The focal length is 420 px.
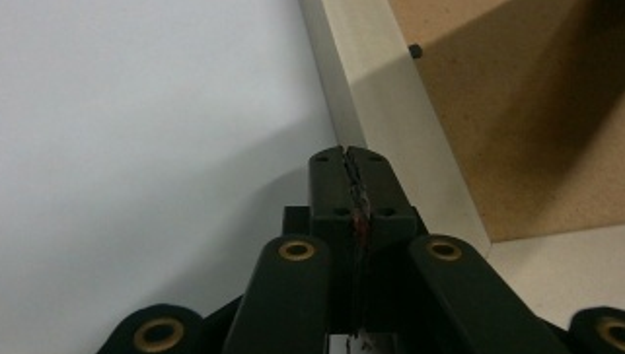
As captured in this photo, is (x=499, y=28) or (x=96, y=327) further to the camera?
(x=499, y=28)

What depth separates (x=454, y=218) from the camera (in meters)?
0.122

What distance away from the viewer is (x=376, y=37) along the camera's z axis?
152 millimetres

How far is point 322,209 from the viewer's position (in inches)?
3.20

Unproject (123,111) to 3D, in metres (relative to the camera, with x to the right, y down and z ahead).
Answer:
(-0.058, -0.020, 0.129)

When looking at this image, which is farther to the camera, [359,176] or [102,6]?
[102,6]

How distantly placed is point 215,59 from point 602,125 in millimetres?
152

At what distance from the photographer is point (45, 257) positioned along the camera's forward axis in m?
0.105

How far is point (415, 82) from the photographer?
15.0 centimetres

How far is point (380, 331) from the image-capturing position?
0.081 meters

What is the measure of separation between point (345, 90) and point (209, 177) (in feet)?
0.160

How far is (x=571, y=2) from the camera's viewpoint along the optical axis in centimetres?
19.7

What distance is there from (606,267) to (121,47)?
16.8 centimetres

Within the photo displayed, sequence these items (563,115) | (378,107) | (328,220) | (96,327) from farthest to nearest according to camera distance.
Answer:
(563,115), (378,107), (96,327), (328,220)

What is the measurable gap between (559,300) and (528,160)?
5.4 cm

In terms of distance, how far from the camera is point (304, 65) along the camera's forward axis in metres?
0.149

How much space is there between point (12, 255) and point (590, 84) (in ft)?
0.699

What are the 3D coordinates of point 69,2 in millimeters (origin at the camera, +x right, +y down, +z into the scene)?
(-85, -61, 144)

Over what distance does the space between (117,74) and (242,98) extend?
0.041 meters

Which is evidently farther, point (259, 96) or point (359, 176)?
point (259, 96)

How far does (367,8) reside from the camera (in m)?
0.160

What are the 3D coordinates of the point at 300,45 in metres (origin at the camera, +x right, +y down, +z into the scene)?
(-0.004, -0.048, 0.154)

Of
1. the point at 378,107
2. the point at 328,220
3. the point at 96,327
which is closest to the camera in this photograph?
the point at 328,220
